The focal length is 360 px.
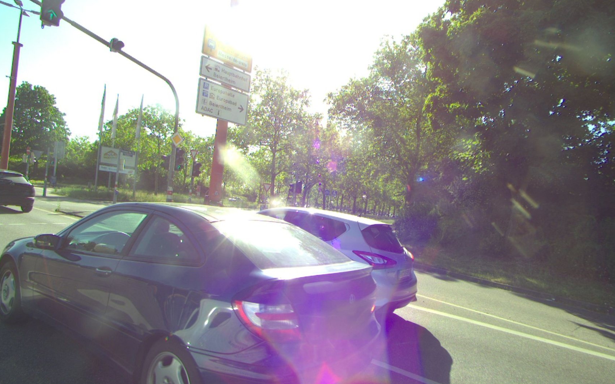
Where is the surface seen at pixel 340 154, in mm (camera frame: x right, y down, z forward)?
(2795, -3042, 30378)

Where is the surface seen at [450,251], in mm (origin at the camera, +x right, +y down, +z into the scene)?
(5799, 2329, 14226)

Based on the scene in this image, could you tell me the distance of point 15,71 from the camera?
26297 millimetres

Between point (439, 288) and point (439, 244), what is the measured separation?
21.6ft

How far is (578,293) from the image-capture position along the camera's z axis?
30.3 feet

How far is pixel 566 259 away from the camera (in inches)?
442

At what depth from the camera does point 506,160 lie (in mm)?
12163

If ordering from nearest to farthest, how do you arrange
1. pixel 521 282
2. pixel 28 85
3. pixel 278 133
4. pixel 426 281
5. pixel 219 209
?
1. pixel 219 209
2. pixel 426 281
3. pixel 521 282
4. pixel 278 133
5. pixel 28 85

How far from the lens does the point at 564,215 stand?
13.4 m

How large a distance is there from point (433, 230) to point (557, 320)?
9.10 m

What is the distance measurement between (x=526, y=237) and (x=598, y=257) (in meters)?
2.72

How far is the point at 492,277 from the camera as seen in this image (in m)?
10.7

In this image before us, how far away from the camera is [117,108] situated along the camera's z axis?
37270mm

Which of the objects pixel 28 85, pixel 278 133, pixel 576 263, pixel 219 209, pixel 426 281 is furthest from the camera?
pixel 28 85

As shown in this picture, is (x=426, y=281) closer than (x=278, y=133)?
Yes

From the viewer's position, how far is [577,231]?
38.5ft

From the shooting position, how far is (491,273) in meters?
11.1

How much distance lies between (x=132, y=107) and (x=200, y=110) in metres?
32.5

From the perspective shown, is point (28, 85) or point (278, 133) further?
point (28, 85)

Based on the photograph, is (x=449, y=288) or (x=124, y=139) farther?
(x=124, y=139)

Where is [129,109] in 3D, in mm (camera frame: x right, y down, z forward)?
(-19206, -8520, 39858)

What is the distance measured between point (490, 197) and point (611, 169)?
14.7ft

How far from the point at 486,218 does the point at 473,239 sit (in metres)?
1.10
